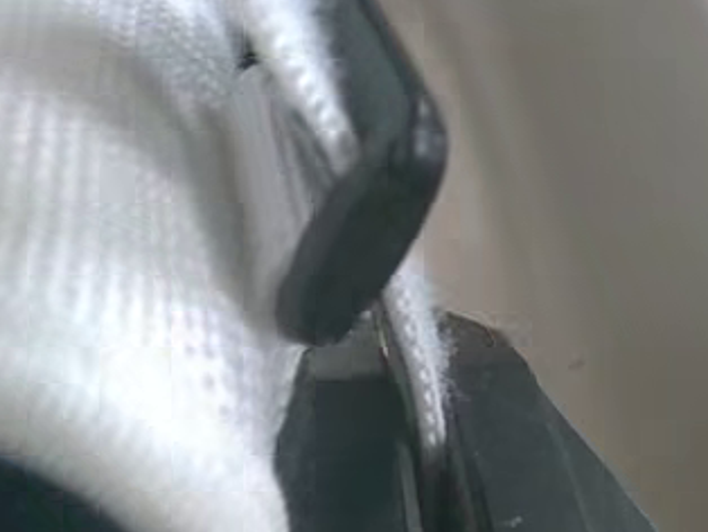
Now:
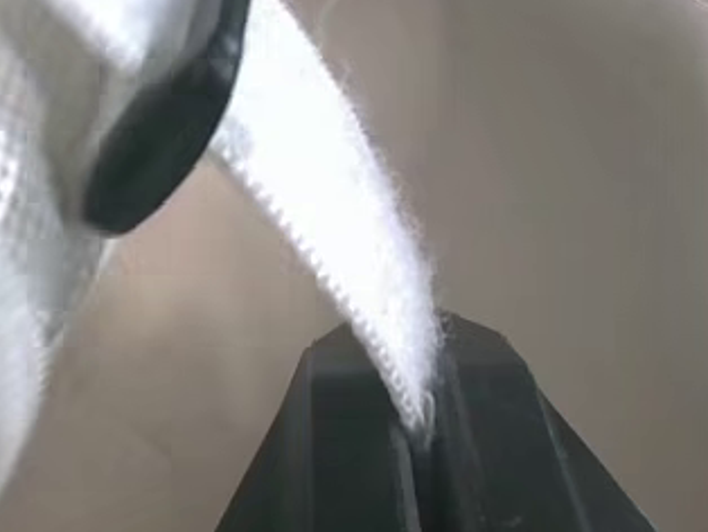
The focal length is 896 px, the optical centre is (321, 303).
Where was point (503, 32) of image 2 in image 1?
[524, 38]
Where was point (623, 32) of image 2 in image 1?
out of view
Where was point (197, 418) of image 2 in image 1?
hidden
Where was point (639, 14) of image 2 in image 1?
out of view
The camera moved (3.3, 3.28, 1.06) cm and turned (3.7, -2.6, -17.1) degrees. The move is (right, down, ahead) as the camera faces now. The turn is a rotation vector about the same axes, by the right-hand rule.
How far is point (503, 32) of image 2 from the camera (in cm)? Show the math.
Match in image 1: (524, 38)
Lens distortion: small
Corrected for the turn = (524, 38) rotated by (-3.7, 2.6, 17.1) degrees = (624, 173)
Shift in y = 173 − 32 = 141 px
Pixels from centre = 173 − 303 = -130 px
Depth = (focal length × move down − pixels from centre × move ahead) ÷ shift = (896 × 3.28 − (-130) × 1.06) ÷ 141 = (2938.88 − (-137.8)) ÷ 141 = 3076.68 ÷ 141 = 21.8 cm
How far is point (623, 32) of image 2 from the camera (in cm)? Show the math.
Match in image 1: out of view, so can't triangulate
Estimated depth ≈ 24.3 cm
